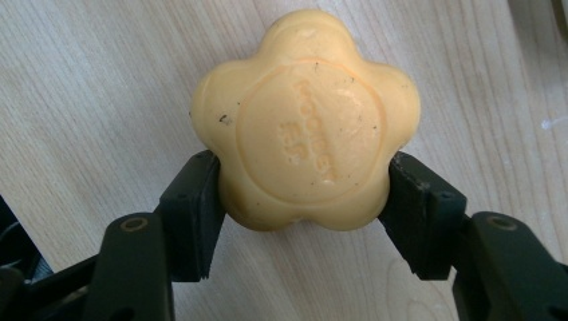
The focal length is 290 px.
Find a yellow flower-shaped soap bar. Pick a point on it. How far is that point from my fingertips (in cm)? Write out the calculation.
Where the fingertips would meet: pixel (306, 177), depth ≈ 11.2 cm
Yellow flower-shaped soap bar: pixel (306, 111), depth ≈ 6.6 cm
Forward = object depth - fingertip depth = 6.6 - 11.2 = -4.6 cm
Right of the fingertips ≈ -0.4 cm
Down from the fingertips ≈ -1.8 cm
Distance = sqrt(forward^2 + right^2 + down^2) = sqrt((-4.6)^2 + (-0.4)^2 + (-1.8)^2) = 5.0 cm
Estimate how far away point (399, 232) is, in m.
0.082
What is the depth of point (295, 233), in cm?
11.7
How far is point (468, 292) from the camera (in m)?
0.064
